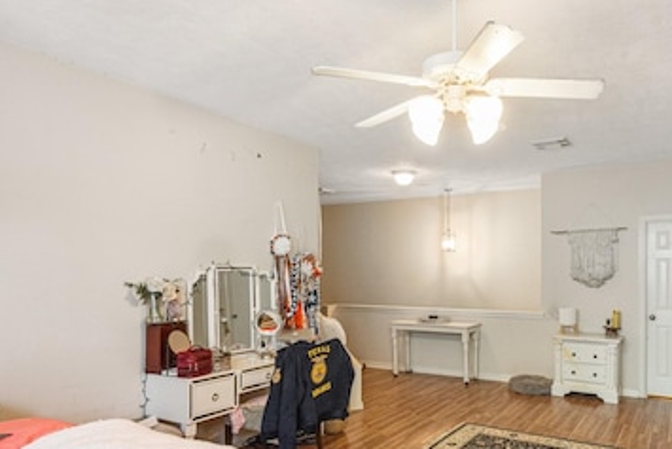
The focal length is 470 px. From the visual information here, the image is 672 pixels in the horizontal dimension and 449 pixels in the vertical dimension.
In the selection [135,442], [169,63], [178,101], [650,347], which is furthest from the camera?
[650,347]

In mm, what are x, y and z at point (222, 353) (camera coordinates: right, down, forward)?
(-756, 922, 3406)

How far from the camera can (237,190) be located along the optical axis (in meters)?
3.69

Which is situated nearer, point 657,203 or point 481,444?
point 481,444

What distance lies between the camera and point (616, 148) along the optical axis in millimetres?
3943

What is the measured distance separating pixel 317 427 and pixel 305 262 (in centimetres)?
148

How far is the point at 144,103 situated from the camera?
10.6ft

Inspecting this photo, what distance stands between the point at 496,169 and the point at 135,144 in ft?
11.2

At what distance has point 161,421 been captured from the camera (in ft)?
9.93

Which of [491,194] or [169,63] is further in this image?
[491,194]

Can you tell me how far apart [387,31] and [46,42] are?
169cm

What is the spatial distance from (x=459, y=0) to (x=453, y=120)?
5.09 feet

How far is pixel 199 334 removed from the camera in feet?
10.9

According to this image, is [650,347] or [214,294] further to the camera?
[650,347]

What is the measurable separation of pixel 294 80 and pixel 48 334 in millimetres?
1897

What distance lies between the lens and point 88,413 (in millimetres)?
2807

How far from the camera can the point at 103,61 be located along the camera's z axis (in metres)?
2.90

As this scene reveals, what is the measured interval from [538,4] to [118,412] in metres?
3.11

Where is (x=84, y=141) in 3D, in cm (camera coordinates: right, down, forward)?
(-133, -43, 296)

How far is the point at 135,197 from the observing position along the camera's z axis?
313cm

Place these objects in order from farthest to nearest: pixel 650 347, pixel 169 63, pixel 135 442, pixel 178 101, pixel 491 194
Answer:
pixel 491 194 → pixel 650 347 → pixel 178 101 → pixel 169 63 → pixel 135 442

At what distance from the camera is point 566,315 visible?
458cm

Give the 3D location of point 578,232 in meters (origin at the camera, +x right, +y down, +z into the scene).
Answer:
(2.63, 0.08, 4.67)
